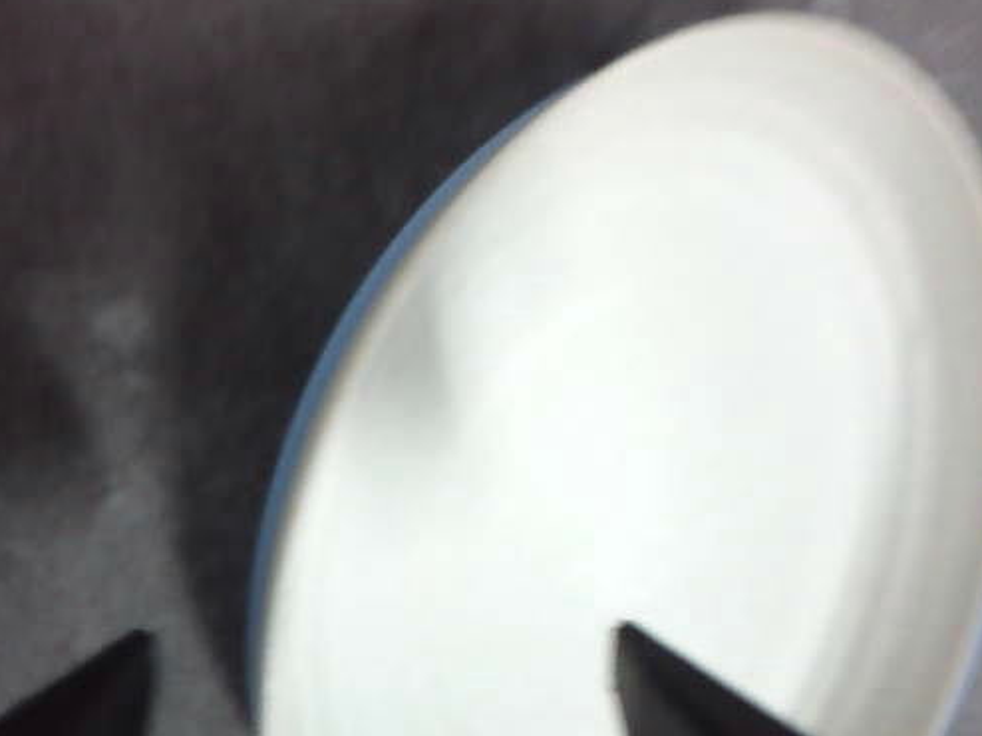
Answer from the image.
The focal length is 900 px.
**Question:** The white plate at column 631, row 474 right of the gripper?
A) Yes
B) No
**Answer:** A

**Question:** Measured only along the gripper's pointing direction, how far away from the fingertips is the white plate at column 631, row 474 (centimeters)? Round it.
**Answer:** 6 cm

